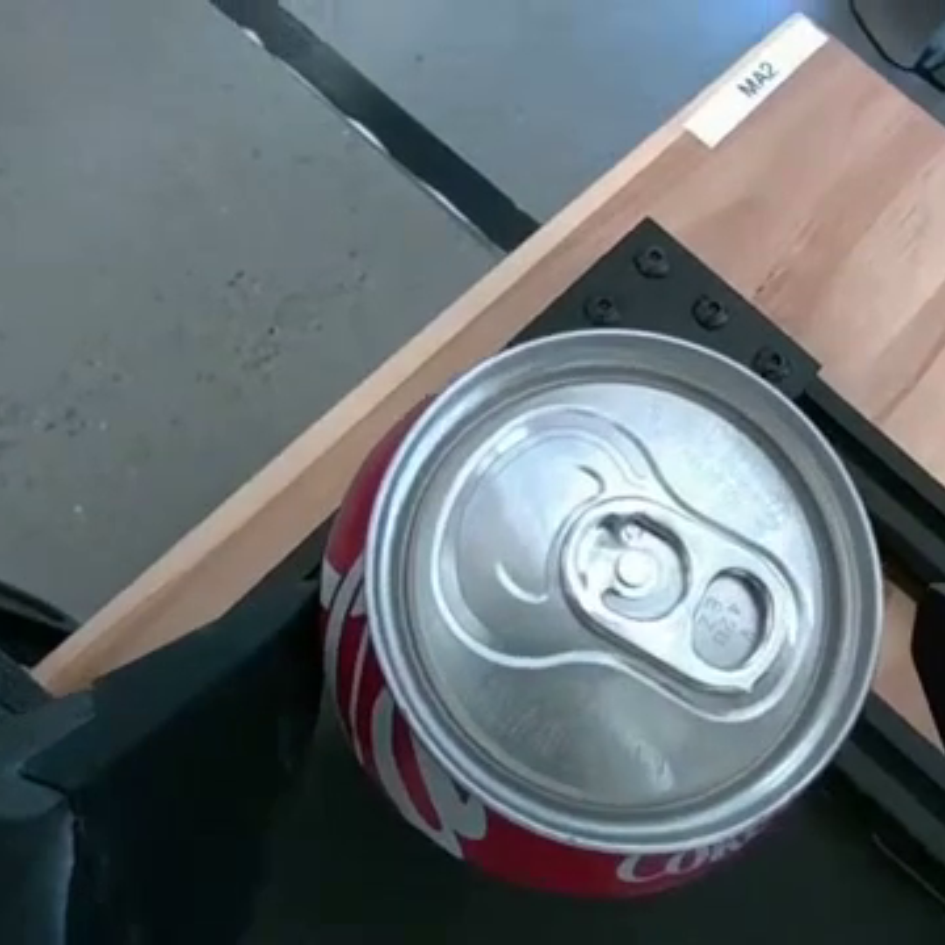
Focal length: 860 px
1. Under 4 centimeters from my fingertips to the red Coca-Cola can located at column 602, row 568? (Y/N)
Y
